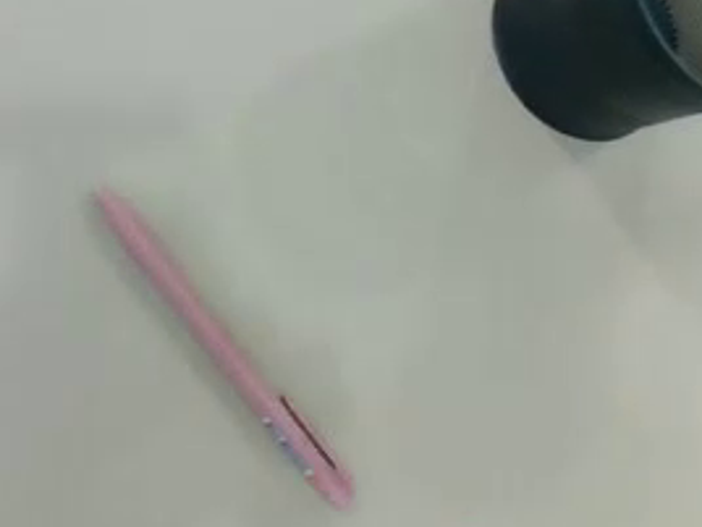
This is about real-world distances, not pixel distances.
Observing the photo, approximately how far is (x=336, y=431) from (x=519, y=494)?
0.259ft

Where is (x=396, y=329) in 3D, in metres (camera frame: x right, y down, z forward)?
(0.017, 0.024, 0.345)

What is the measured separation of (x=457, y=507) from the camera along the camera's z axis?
35.2 centimetres

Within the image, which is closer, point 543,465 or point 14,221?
point 14,221

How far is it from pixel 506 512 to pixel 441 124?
149 millimetres

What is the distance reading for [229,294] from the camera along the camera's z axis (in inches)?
12.97

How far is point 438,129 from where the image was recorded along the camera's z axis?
0.35 metres

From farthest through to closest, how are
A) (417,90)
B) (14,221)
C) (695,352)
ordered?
(695,352) > (417,90) > (14,221)

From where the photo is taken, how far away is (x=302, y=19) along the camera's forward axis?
1.101 ft

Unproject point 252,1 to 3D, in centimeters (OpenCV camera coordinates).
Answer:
(-3.3, -9.4, 33.1)

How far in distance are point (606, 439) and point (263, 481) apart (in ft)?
0.45

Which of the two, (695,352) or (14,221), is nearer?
(14,221)

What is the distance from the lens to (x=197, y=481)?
1.071ft

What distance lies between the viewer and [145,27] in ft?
1.05

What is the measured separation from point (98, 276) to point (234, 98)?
7.8 centimetres

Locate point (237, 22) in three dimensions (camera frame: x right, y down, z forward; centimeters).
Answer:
(-3.9, -8.6, 32.9)

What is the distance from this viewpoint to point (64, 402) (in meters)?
0.31

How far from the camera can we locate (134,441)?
1.053ft

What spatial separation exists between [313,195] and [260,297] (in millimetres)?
41

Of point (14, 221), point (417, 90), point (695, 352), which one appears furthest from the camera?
point (695, 352)

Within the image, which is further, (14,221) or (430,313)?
(430,313)

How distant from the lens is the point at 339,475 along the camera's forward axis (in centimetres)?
33.7
